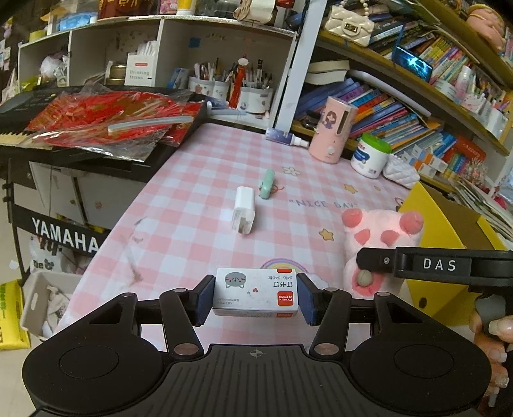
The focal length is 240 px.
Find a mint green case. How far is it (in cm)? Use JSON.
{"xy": [266, 184], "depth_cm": 39.5}
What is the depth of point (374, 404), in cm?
3.7
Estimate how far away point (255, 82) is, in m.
0.718
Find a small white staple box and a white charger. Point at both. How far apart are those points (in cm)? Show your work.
Small white staple box: at (256, 293), depth ~ 13.4 cm
White charger: at (244, 210), depth ~ 30.2 cm
Offset across the image ~ 5.8 cm
Depth offset = 30.2 - 13.4 = 16.8 cm
Distance = sqrt(offset across the image**2 + depth offset**2) = sqrt(5.8**2 + 16.8**2) = 17.8 cm
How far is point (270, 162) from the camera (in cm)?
51.5
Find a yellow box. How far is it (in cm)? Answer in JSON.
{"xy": [445, 231], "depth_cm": 26.5}
